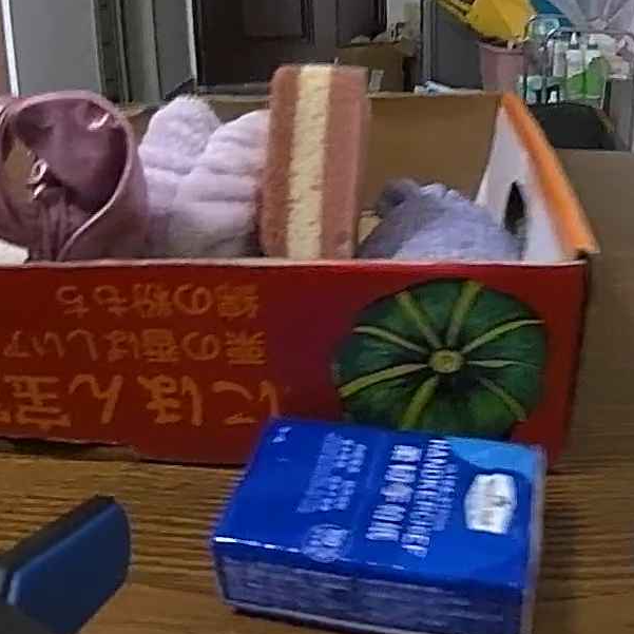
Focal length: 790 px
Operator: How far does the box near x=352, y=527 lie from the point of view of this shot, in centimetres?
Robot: 17.4 centimetres
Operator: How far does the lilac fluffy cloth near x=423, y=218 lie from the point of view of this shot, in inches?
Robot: 11.5 inches
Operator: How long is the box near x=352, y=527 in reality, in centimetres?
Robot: 7.4 centimetres
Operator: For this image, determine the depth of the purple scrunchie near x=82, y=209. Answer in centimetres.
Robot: 24.9 centimetres
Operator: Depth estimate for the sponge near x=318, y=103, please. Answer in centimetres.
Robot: 26.1 centimetres
